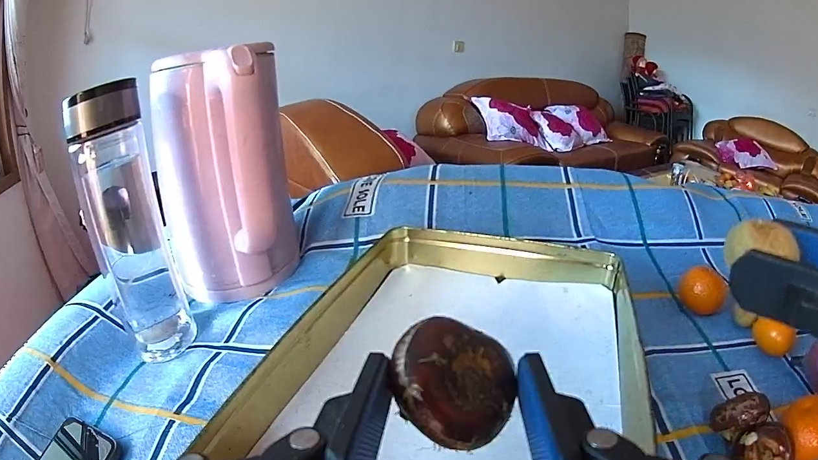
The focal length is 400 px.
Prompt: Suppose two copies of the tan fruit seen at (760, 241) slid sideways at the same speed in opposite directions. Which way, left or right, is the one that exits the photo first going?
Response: right

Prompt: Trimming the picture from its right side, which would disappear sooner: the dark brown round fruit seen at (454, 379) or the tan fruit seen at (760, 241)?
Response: the tan fruit

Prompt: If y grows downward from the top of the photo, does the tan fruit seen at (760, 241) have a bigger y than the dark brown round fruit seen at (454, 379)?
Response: no

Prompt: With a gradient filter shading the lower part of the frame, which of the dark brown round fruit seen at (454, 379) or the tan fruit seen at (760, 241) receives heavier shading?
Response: the dark brown round fruit

